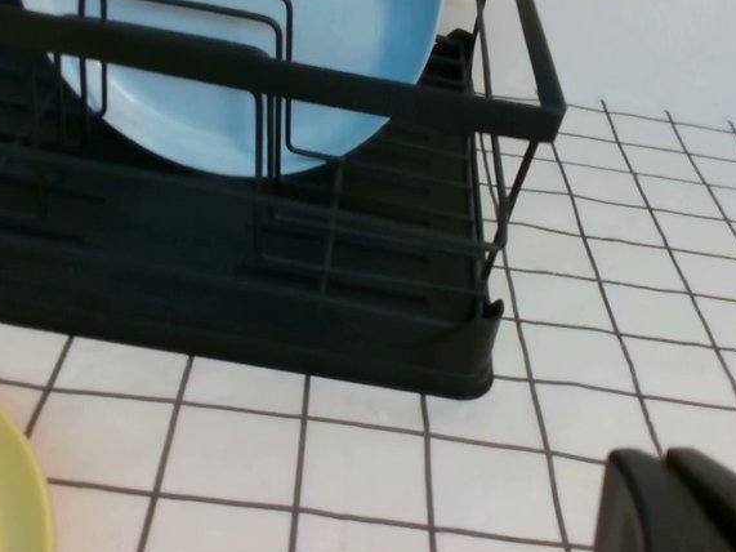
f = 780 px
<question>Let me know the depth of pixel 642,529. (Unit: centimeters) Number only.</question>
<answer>9.3</answer>
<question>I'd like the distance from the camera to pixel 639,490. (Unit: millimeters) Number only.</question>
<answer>99</answer>
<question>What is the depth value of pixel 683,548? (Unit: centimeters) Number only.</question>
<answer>8.6</answer>
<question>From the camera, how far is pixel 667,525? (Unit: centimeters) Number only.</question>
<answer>9.1</answer>
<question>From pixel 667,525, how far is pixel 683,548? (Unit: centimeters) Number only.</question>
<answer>0.5</answer>
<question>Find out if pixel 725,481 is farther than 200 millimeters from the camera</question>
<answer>No.</answer>
